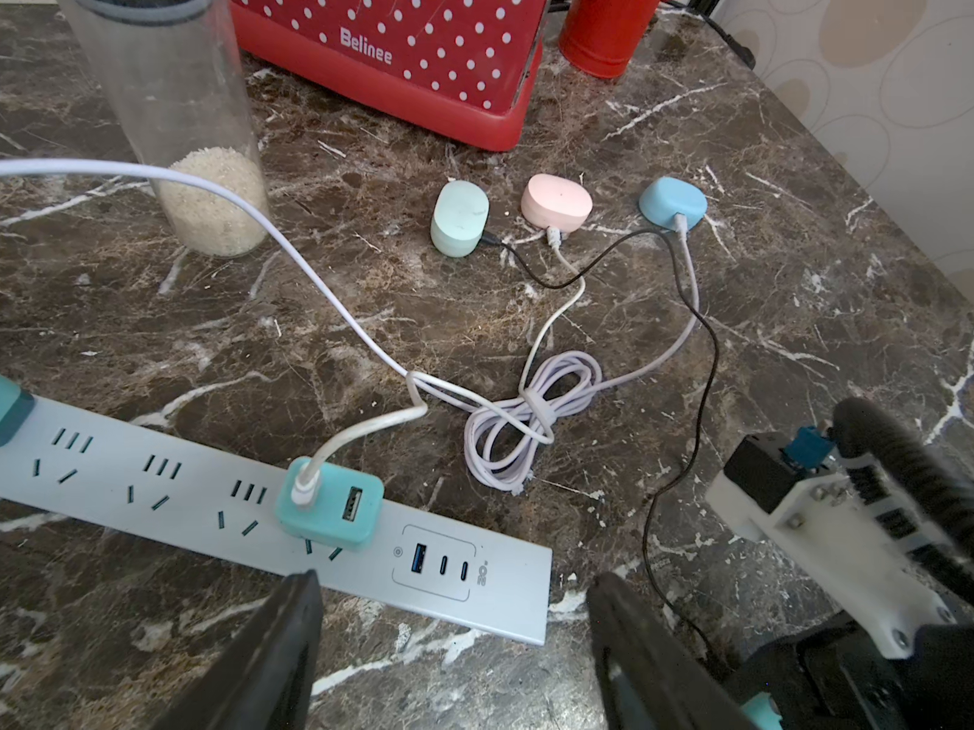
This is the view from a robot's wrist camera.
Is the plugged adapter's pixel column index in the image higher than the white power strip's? no
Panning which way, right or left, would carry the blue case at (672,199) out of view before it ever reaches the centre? left
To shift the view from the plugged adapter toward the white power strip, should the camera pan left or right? right
